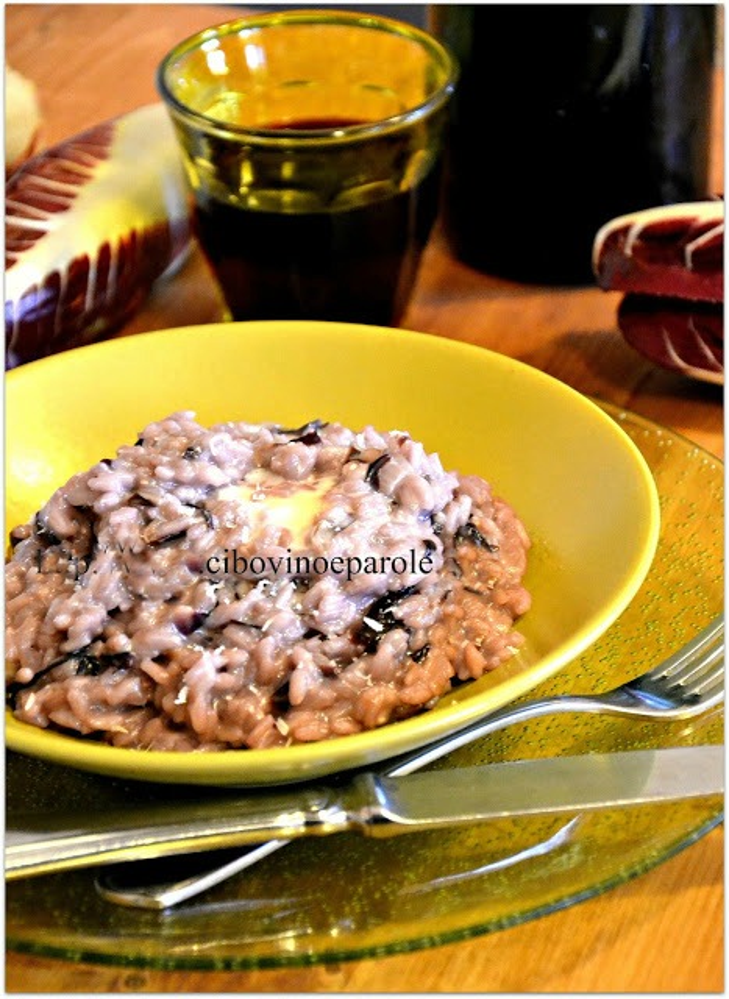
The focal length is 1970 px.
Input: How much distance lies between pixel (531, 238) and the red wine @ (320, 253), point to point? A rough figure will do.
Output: 93 millimetres
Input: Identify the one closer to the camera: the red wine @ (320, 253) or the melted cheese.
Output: The melted cheese
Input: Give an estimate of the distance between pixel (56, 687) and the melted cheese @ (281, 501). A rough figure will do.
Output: 69 millimetres
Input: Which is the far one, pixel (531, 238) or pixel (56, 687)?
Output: Pixel (531, 238)
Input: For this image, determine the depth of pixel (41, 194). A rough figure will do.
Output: 635 millimetres
